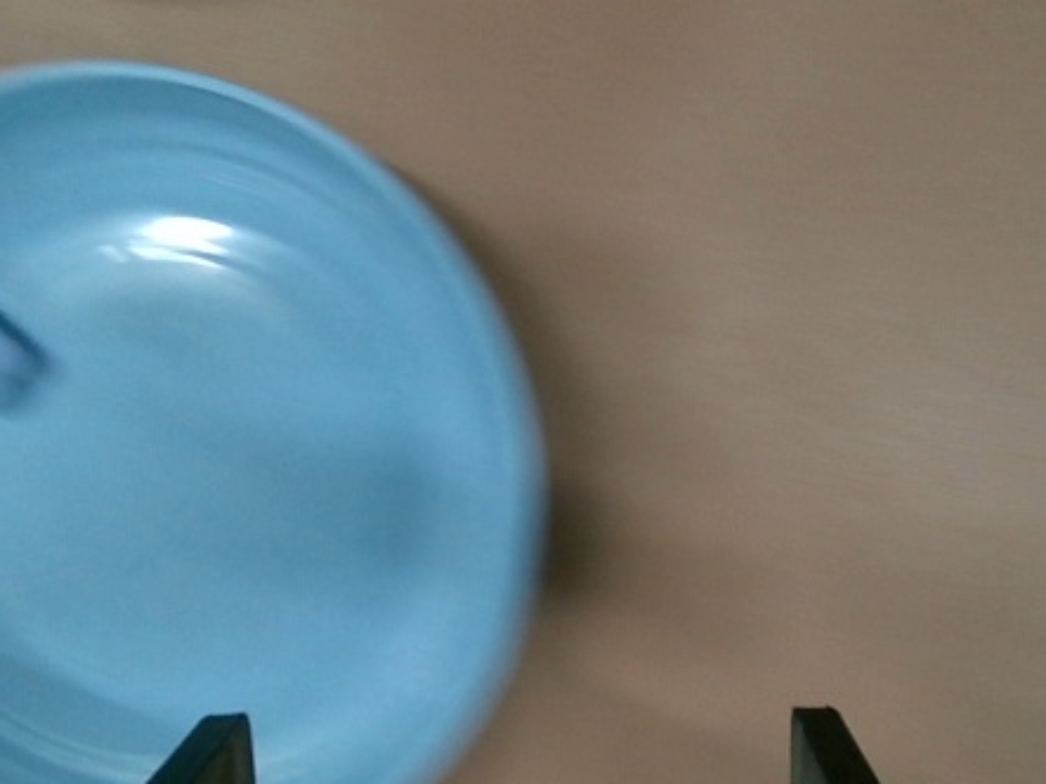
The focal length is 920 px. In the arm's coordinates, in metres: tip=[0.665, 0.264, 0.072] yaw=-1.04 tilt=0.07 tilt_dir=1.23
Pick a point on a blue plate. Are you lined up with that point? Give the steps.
Blue plate: at (182, 447)
Spot straight below the gripper: (553, 601)
Offset right in the image ≈ -0.095 m
Offset up in the image ≈ 0.042 m
Image right, in the arm's axes = (cos(yaw), sin(yaw)) = (cos(-1.04), sin(-1.04)) = (0.506, -0.862)
Image up, in the arm's axes = (-sin(yaw), cos(yaw)) = (0.862, 0.506)
Move = offset right × image right + offset up × image up = -0.095 × (0.506, -0.862) + 0.042 × (0.862, 0.506) = (-0.012, 0.103) m
New position = tip + move = (0.665, 0.264) + (-0.012, 0.103) = (0.653, 0.367) m
Distance to move = √((-0.012)² + 0.103²) = 0.104 m
Lined up (within 0.02 m)? 0.104 ≥ 0.02, so no
